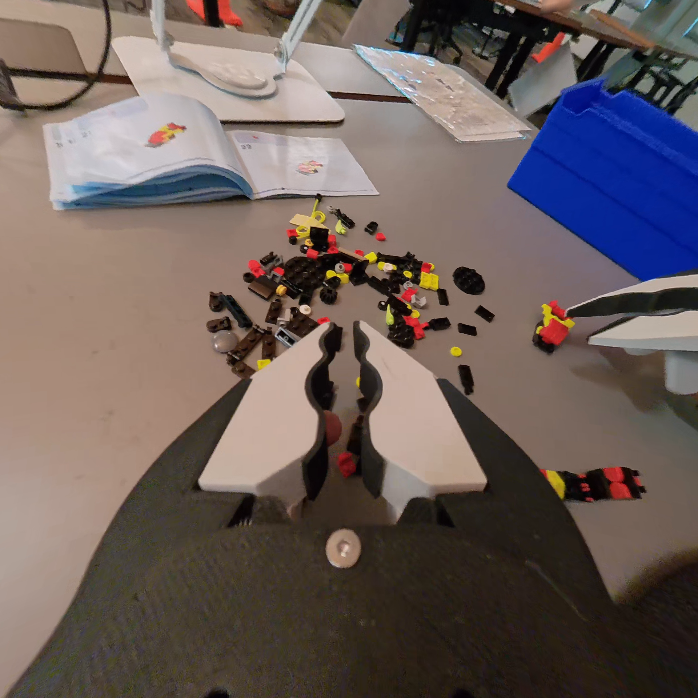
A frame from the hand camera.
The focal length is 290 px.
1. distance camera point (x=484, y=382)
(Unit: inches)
From where the picture was taken, point (x=484, y=382) is about 8.6 inches away.
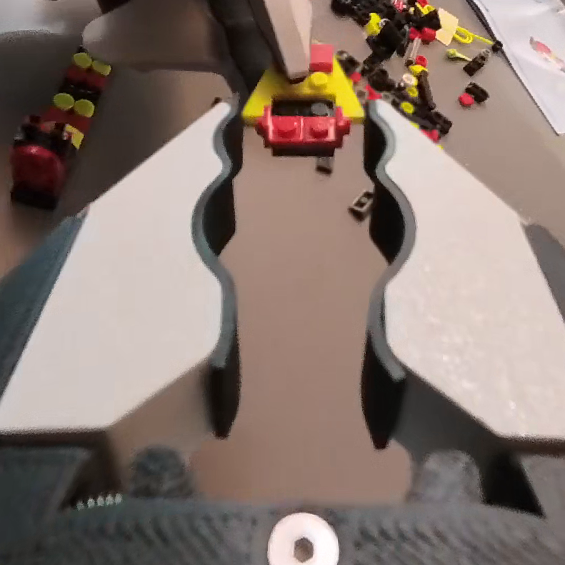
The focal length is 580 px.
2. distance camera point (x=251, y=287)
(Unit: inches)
From where the picture was taken, point (x=251, y=287) is about 9.3 inches away.
